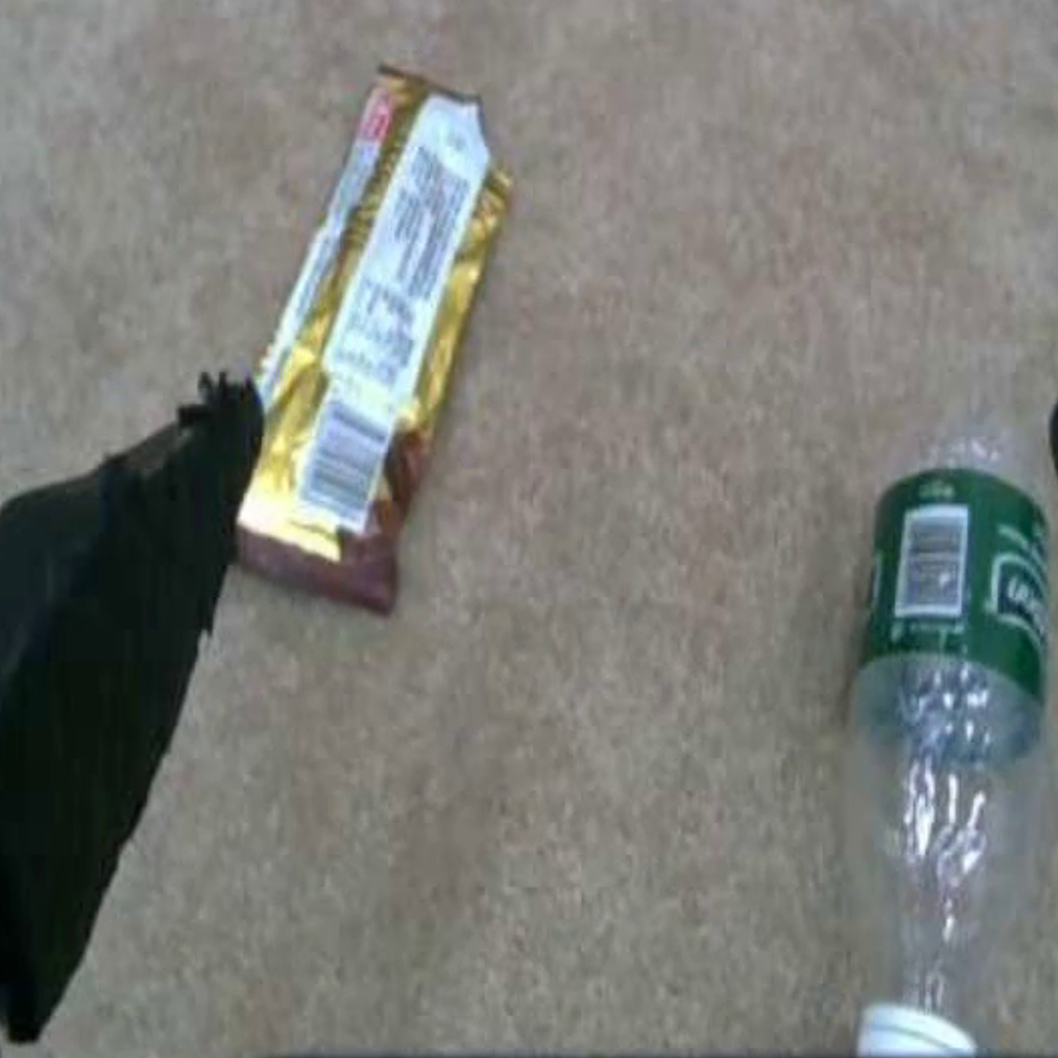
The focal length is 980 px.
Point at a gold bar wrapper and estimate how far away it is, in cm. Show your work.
Position in the image: (379, 332)
Endpoints: (295, 587), (440, 86)
Apparent span = sqrt((440 - 295)^2 + (587 - 86)^2) = 522 px
True span: about 19.2 cm
Distance = focal length * true span / apparent span = 980 * 19.2 / 522 = 36.0 cm
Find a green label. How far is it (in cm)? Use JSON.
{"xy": [954, 644], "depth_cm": 29.7}
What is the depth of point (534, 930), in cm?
29.4
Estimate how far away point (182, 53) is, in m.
0.44
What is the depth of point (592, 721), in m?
0.33
